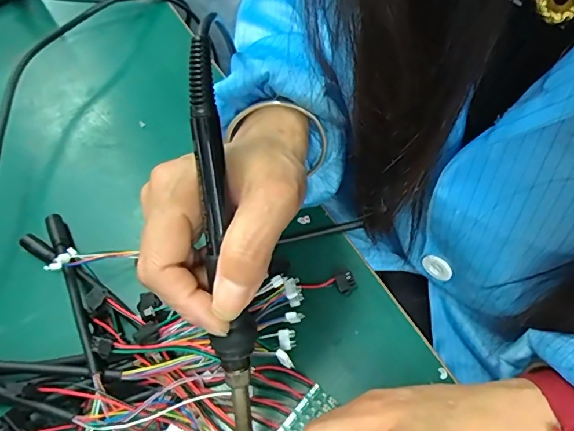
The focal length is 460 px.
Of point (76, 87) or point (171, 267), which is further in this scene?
point (76, 87)

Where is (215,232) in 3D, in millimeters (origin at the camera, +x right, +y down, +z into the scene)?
(-32, 7, 210)

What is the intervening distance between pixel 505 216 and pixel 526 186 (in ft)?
0.061

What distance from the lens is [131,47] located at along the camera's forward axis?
0.477 metres

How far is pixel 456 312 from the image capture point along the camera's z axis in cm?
31.4

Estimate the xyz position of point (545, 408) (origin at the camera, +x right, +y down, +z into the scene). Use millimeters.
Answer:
(119, 88, 207)

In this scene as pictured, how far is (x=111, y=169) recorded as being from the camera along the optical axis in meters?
0.389

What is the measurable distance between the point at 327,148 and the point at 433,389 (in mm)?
151

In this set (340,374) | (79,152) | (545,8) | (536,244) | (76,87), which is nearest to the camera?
(545,8)

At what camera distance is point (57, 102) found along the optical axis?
0.431 m

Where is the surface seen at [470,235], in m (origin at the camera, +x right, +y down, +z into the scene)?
(0.089, 0.010, 0.219)

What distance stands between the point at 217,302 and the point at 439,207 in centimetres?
11.3

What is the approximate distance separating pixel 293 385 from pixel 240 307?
0.087m

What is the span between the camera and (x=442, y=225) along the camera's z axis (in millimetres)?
230

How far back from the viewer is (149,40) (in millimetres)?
483

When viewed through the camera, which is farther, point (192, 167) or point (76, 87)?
point (76, 87)

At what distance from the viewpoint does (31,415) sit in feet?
0.890

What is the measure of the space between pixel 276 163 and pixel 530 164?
0.113 m

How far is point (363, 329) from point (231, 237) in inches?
4.91

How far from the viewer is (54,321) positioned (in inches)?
11.96

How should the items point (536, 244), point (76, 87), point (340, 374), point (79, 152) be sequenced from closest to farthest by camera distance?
point (536, 244) < point (340, 374) < point (79, 152) < point (76, 87)

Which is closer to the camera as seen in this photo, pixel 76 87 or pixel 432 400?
pixel 432 400

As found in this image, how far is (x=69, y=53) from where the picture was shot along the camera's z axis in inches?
17.51
